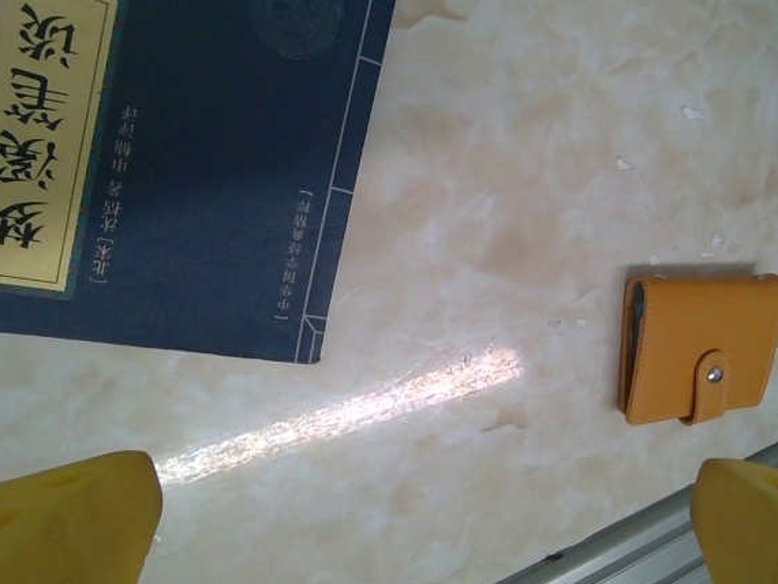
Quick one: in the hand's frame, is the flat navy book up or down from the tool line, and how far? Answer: Offset is 4.0 centimetres up.
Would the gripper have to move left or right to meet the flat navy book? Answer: Hmm, left.
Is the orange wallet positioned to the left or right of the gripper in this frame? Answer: Should be right.
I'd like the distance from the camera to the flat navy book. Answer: 17.8 centimetres or so.
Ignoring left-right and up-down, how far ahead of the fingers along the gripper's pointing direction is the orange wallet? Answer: I'd say 17.3 centimetres.
